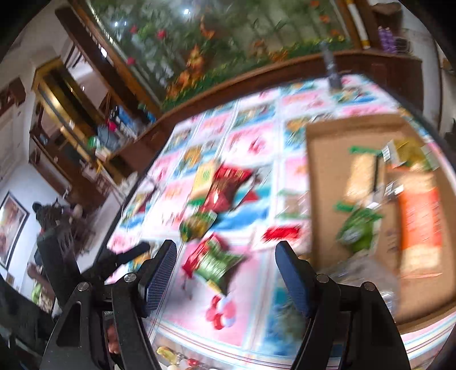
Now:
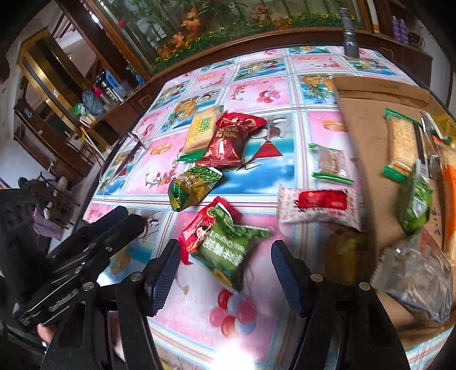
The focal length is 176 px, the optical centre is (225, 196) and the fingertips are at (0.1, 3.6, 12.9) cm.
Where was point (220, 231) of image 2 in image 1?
[211, 255]
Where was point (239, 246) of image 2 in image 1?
[223, 265]
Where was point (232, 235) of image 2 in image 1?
[219, 258]
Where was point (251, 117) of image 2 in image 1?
[240, 169]
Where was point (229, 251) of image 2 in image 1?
[216, 268]
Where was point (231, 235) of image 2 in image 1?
[218, 258]
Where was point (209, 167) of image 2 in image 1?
[208, 211]
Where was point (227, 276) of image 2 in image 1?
[217, 286]
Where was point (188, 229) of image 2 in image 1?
[193, 255]
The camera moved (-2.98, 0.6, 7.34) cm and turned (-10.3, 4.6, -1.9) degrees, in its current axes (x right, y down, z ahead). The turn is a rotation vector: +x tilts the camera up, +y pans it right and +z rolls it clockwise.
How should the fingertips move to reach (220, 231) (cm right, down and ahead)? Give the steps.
Same point in image 1: (211, 255)
Lens distortion: small
Corrected for the turn = (211, 255) rotated by (10.3, -4.6, 1.9) degrees = (196, 221)
Shift in x = 196 - 220 = -24 px
Pixels from centre = 196 - 225 = -29 px
Depth = (focal length * move right - pixels from centre * move ahead) / shift = (176 * (-2.98) - (-29) * 7.34) / (-24) = (-524.48 - (-212.86)) / (-24) = -311.62 / (-24) = 13.0 cm
Right of the camera = (x - centre x) * depth / focal length = (220 - 225) * 13.0 / 176 = -0.4 cm
Down from the camera = (y - centre y) * depth / focal length = (231 - 196) * 13.0 / 176 = 2.6 cm
Offset = (right, down, depth) - fingertips = (-0.4, 2.6, 13.0) - (0.1, 3.6, 12.9) = (-0.5, -1.0, 0.1) cm
Would the fingertips close on that exact spot? yes
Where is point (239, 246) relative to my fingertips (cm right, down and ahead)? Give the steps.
Same point in image 1: (223, 265)
Lens distortion: small
Corrected for the turn = (223, 265) rotated by (10.3, -4.6, 1.9) degrees = (208, 230)
Shift in x = 208 - 239 = -31 px
Pixels from centre = 208 - 225 = -17 px
Depth = (focal length * move right - pixels from centre * move ahead) / shift = (176 * (-2.98) - (-17) * 7.34) / (-31) = (-524.48 - (-124.78)) / (-31) = -399.7 / (-31) = 12.9 cm
Right of the camera: about 1.1 cm
Down from the camera: about 3.8 cm
Offset = (right, down, depth) - fingertips = (1.1, 3.8, 12.9) - (0.1, 3.6, 12.9) = (1.0, 0.2, 0.0) cm
Would the fingertips close on that exact spot? yes
